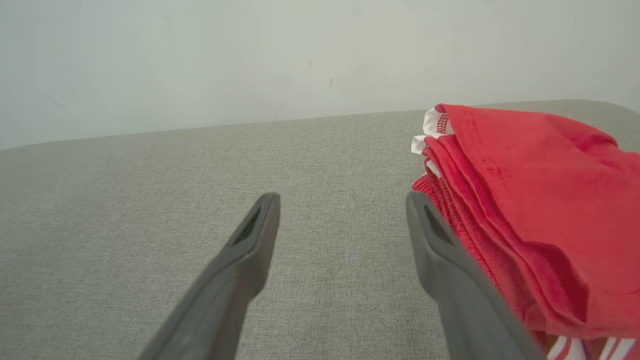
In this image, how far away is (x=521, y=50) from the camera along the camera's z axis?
0.482 metres

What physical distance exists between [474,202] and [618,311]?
71 millimetres

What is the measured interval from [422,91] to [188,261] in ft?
1.523

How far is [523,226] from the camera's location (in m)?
0.139

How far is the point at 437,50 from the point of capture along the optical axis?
1.650 ft

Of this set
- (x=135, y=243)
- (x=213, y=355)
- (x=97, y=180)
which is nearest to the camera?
(x=213, y=355)

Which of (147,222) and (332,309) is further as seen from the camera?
(147,222)

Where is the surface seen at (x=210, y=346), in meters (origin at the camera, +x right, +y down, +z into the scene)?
(-0.021, 0.032, 0.064)

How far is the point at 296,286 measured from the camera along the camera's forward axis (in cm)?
21.5

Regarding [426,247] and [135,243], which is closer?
[426,247]

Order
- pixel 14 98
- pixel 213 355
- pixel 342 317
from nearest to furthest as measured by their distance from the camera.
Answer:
pixel 213 355 < pixel 342 317 < pixel 14 98

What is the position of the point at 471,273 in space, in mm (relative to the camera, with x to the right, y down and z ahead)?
(36, 22, 72)

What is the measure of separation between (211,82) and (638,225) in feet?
1.998

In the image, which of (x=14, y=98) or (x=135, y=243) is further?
(x=14, y=98)

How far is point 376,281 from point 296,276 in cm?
5.4

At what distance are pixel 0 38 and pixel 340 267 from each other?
0.782 m

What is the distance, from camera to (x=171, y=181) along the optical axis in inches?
13.16

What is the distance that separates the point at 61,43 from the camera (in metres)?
0.587

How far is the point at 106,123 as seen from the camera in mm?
672

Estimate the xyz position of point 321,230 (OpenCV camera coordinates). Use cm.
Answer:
(0.1, 3.9, 24.7)

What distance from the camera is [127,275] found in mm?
246

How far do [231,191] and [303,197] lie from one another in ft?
0.236

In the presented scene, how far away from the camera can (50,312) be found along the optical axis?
0.766 ft
